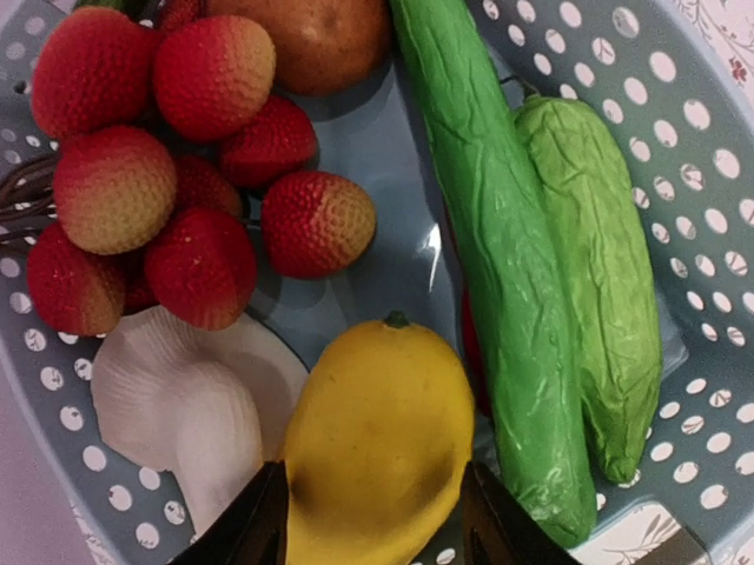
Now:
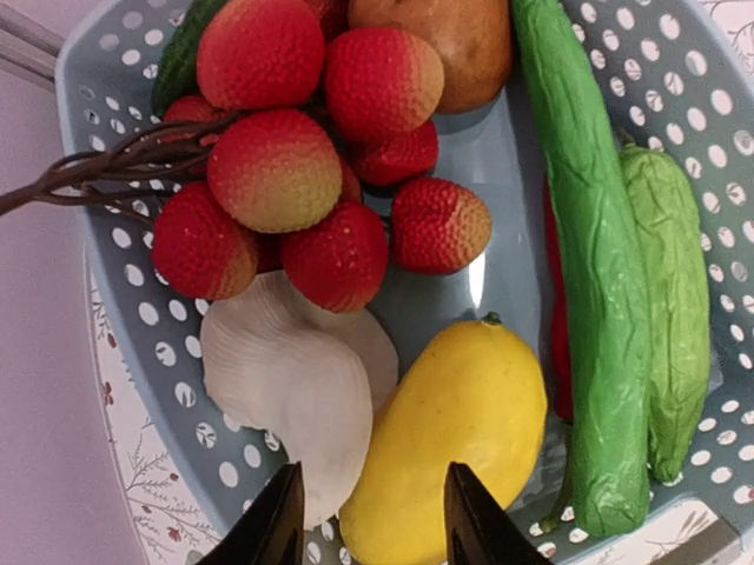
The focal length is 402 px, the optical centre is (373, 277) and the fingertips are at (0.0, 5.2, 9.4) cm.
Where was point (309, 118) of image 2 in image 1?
[137, 128]
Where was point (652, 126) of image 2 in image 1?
[559, 72]
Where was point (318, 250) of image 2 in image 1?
[164, 265]
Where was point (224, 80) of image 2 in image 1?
[47, 111]
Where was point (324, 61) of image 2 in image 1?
[149, 67]
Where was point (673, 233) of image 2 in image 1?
[589, 190]
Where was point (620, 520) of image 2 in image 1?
[559, 535]
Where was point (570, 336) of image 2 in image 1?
[476, 325]
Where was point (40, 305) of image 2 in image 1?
out of view
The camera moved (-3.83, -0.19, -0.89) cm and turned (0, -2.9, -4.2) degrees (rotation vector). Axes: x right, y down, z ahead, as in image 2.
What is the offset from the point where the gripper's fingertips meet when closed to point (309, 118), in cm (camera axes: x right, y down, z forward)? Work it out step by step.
In image 1: (137, 128)
Lens distortion: too large to triangulate
Estimated depth ≈ 11.4 cm
Right of the camera ≈ -1.9 cm
Down from the camera ≈ -4.8 cm
Offset = (right, down, depth) - fingertips = (-1.9, -4.8, 11.4) - (0.0, 5.2, 9.4) = (-1.9, -10.0, 2.0) cm
Between the fingers? no
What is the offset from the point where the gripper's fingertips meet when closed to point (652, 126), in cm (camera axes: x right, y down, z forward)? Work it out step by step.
In image 1: (559, 72)
Lens distortion: too large to triangulate
Estimated depth ≈ 12.8 cm
Right of the camera ≈ 11.3 cm
Down from the camera ≈ -6.1 cm
Offset = (right, down, depth) - fingertips = (11.3, -6.1, 12.8) - (0.0, 5.2, 9.4) = (11.3, -11.3, 3.4) cm
Between the fingers? no
